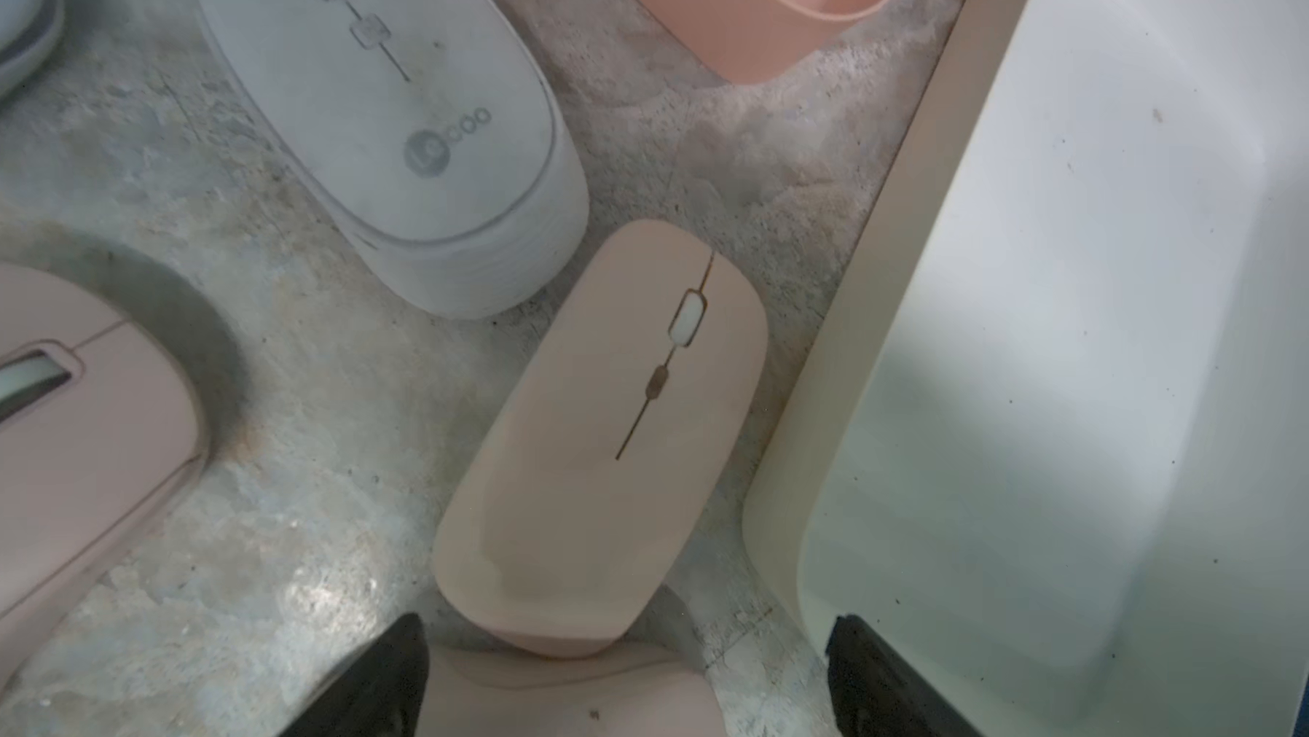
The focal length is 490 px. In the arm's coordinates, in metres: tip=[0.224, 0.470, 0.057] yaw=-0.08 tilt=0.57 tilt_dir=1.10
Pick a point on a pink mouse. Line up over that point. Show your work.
Pink mouse: at (568, 729)
Where the gripper would land: (594, 591)
Error right in the picture ≈ -0.007 m
Error up in the picture ≈ -0.025 m
Picture right, in the arm's axes = (cos(yaw), sin(yaw)) = (cos(-0.08), sin(-0.08)) = (0.997, -0.080)
Picture up, in the arm's axes = (-sin(yaw), cos(yaw)) = (0.080, 0.997)
Move = error right * picture right + error up * picture up = -0.007 * (0.997, -0.080) + (-0.025) * (0.080, 0.997) = (-0.009, -0.024) m
New position = tip + move = (0.224, 0.470) + (-0.009, -0.024) = (0.215, 0.446) m
Distance to move = sqrt((-0.009)^2 + (-0.024)^2) = 0.026 m
Lined up before moving (within 0.02 m)? 0.026 >= 0.02, so no
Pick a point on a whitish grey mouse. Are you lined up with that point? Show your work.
Whitish grey mouse: at (403, 124)
Where the gripper would land: (594, 591)
Error right in the picture ≈ -0.044 m
Error up in the picture ≈ 0.097 m
Picture right, in the arm's axes = (cos(yaw), sin(yaw)) = (cos(-0.08), sin(-0.08)) = (0.997, -0.080)
Picture up, in the arm's axes = (-sin(yaw), cos(yaw)) = (0.080, 0.997)
Move = error right * picture right + error up * picture up = -0.044 * (0.997, -0.080) + 0.097 * (0.080, 0.997) = (-0.036, 0.100) m
New position = tip + move = (0.224, 0.470) + (-0.036, 0.100) = (0.188, 0.570) m
Distance to move = sqrt((-0.036)^2 + 0.100^2) = 0.106 m
Lined up (within 0.02 m)? 0.106 >= 0.02, so no
